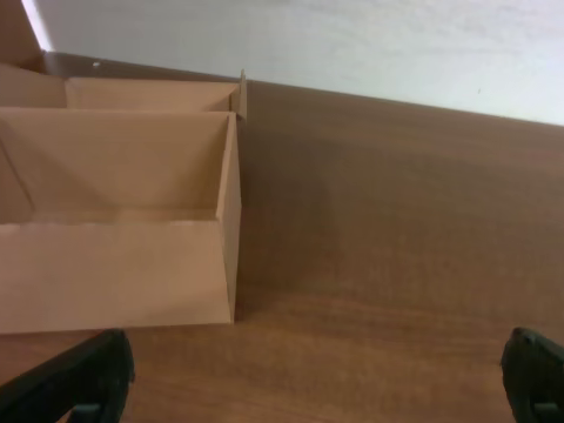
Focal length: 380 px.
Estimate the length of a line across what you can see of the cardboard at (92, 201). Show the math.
True size ≈ 16.5 cm
Opposite edges: (92, 109), (92, 328)
Size in pixels = 328 − 109 = 219 px
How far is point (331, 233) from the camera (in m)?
0.357
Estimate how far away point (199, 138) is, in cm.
31.7
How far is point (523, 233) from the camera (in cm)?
37.9
